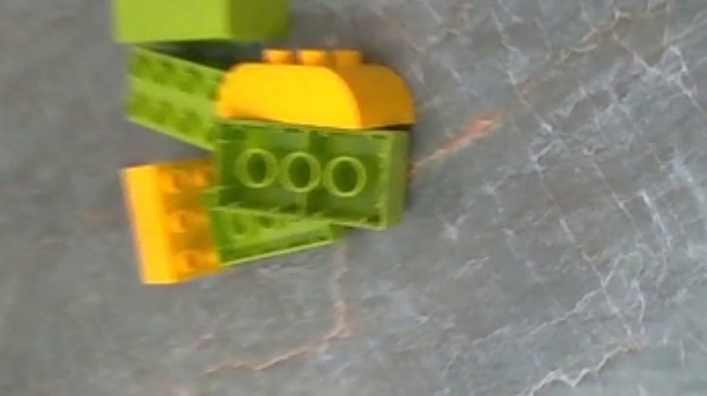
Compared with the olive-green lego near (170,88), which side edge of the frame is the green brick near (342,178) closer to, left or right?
Right.

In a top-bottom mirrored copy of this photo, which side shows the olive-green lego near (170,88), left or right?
Left.

